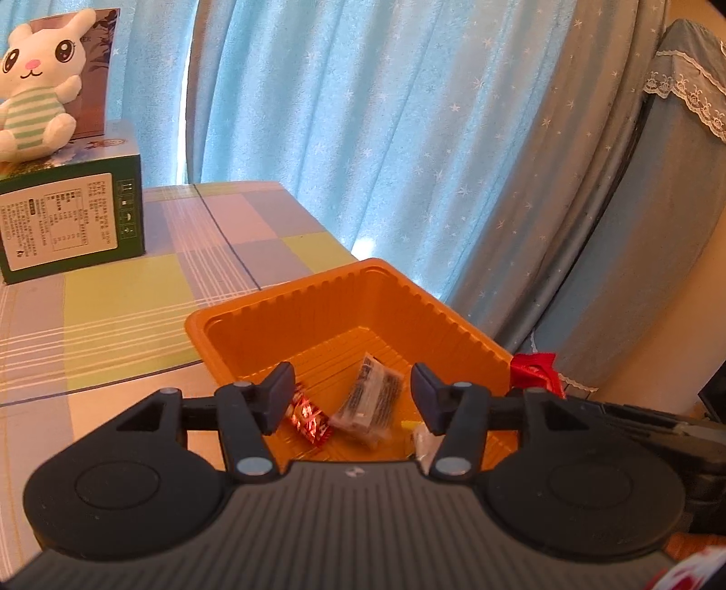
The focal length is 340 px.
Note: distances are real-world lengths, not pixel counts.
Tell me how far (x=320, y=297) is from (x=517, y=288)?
987 millimetres

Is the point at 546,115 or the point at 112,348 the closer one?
the point at 112,348

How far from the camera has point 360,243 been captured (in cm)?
88.2

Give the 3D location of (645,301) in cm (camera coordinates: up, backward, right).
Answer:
(-4.6, -78.3, 93.1)

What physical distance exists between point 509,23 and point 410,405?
84.9 centimetres

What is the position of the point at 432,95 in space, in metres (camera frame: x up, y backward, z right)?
(0.441, -0.678, 0.181)

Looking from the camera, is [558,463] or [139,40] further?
[139,40]

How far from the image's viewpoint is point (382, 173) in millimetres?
765

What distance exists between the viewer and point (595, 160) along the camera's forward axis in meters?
0.82

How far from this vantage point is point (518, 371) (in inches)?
7.11

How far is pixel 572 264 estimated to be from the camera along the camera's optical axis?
0.99m

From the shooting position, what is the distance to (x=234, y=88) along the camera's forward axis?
0.56m

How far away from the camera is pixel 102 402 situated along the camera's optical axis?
20.2 cm

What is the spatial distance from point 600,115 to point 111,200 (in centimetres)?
117.4

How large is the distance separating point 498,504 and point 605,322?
113.7 cm

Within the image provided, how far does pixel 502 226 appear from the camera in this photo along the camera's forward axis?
1.02 m

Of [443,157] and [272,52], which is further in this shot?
[443,157]
